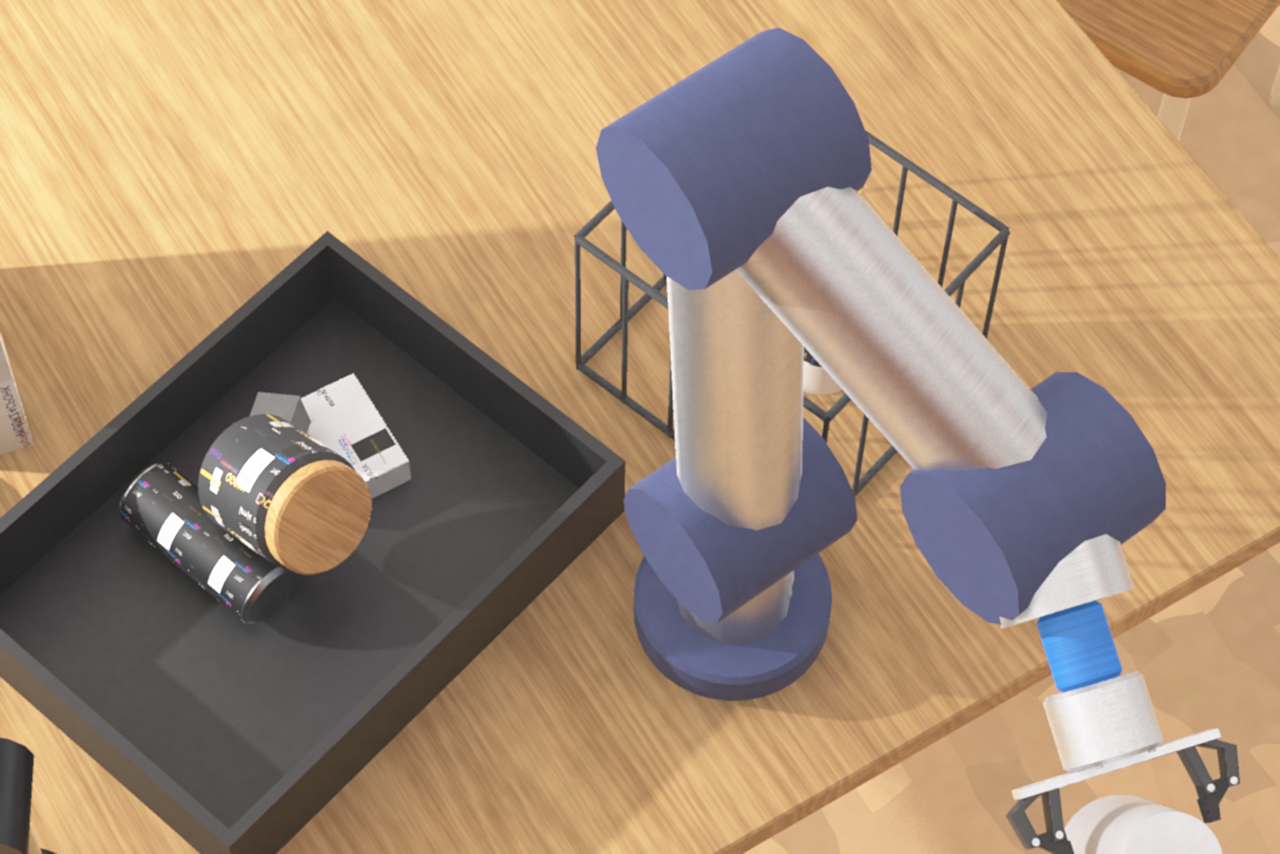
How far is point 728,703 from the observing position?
213.5 centimetres

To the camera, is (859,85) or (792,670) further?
(859,85)

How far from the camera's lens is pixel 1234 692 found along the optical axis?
3.161 meters

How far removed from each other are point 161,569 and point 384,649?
17.8 cm

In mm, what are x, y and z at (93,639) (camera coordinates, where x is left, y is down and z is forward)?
(394, 153, 2151)

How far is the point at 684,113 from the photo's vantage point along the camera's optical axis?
1677mm

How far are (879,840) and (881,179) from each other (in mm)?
938

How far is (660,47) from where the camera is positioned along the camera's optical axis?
2.434 metres

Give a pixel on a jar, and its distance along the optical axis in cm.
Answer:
(284,494), 204.3 cm

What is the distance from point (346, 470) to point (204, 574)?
0.489 feet

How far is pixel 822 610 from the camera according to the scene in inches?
84.05

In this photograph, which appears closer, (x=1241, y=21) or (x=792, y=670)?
(x=792, y=670)

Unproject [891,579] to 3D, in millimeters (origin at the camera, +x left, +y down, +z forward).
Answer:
(-184, 112, 2188)

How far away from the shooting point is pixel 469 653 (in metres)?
2.135

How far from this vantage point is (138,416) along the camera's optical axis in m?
2.169

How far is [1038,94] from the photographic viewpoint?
241.5cm

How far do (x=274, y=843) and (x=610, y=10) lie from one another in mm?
778

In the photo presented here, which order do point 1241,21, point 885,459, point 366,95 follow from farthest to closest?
point 1241,21 → point 366,95 → point 885,459
